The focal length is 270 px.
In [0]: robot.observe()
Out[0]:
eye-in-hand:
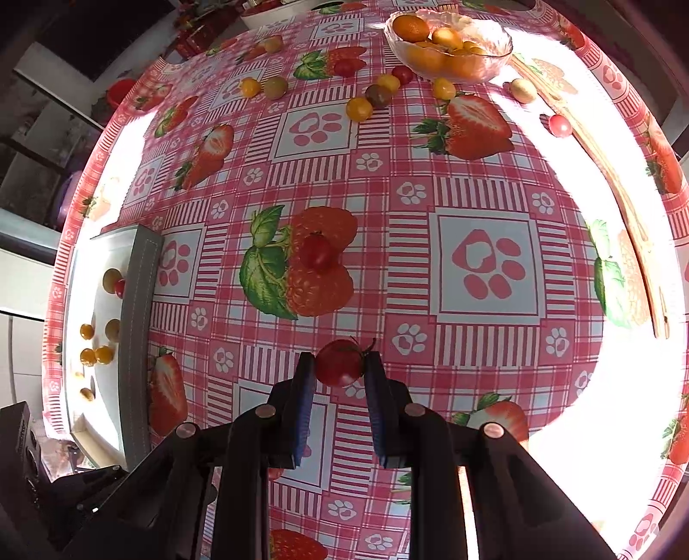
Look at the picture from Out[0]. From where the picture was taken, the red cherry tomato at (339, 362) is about 0.119 meters away.
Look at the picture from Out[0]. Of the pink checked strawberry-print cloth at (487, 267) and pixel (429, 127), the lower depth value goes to the pink checked strawberry-print cloth at (487, 267).
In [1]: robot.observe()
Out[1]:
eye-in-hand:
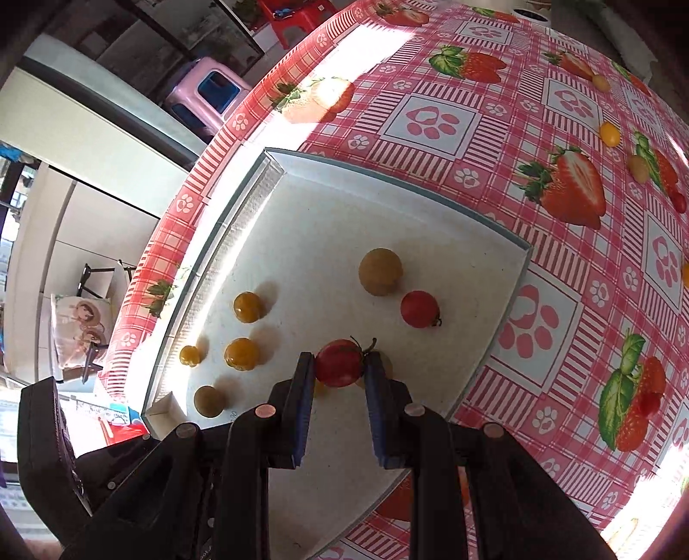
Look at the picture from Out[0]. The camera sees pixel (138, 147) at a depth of 0.302 meters.
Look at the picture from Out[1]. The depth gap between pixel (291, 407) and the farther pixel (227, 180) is 0.141 meters.
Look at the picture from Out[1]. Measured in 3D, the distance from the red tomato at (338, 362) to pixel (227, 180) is 0.205 meters.
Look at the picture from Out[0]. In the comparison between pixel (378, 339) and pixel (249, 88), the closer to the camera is pixel (378, 339).
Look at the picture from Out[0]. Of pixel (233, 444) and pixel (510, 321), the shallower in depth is pixel (233, 444).
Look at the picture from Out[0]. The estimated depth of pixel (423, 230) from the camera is 0.157 meters.
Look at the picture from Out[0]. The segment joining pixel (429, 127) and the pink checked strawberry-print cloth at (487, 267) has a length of 0.119 meters.
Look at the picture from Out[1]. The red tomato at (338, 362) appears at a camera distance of 0.118 meters.
